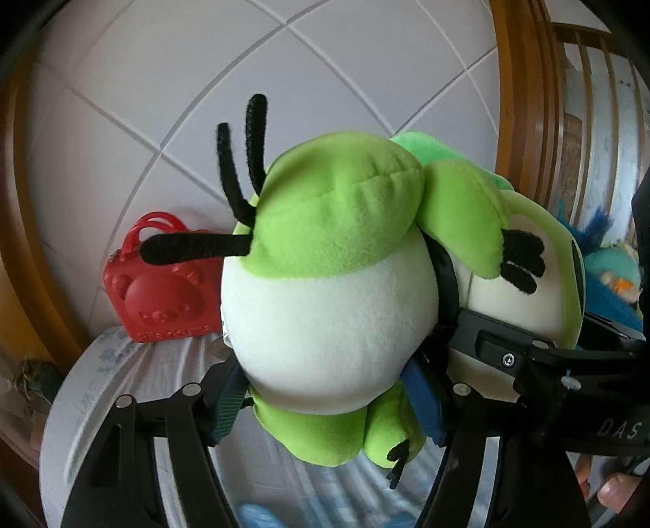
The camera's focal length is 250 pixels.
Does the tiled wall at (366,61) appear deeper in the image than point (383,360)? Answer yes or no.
yes

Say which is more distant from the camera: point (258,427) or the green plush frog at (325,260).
point (258,427)

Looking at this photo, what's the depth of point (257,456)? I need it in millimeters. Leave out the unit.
307

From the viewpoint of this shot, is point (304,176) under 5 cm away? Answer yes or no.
no

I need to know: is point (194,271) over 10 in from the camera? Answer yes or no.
yes

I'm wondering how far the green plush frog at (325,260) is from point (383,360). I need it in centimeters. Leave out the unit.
4.3

